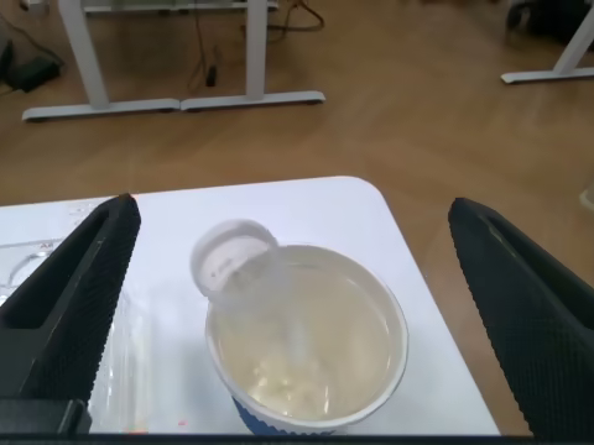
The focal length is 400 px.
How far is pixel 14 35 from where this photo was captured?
1.863m

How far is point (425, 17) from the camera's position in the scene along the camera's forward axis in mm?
2344

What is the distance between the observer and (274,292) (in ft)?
0.541

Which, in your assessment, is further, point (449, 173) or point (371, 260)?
point (449, 173)

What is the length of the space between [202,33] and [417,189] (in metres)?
1.379

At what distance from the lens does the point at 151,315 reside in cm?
24.8

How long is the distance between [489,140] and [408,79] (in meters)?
0.485

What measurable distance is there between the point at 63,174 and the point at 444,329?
1.370m

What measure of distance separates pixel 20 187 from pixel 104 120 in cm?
41.3

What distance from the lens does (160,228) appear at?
0.966ft

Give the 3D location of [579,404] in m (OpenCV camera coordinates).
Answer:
(0.057, 0.037, 0.086)

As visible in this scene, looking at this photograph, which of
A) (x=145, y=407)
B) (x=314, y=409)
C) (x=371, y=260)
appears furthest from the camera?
(x=371, y=260)

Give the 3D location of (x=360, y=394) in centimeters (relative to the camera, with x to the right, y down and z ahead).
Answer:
(2.3, 6.2, 14.5)

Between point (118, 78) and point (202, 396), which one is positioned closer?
point (202, 396)

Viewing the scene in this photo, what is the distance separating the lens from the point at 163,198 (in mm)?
313

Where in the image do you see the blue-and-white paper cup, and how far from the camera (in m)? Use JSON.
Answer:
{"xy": [307, 341], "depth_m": 0.153}

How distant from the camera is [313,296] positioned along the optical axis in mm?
164

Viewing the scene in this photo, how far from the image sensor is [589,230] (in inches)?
53.40

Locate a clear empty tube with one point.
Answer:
(243, 266)
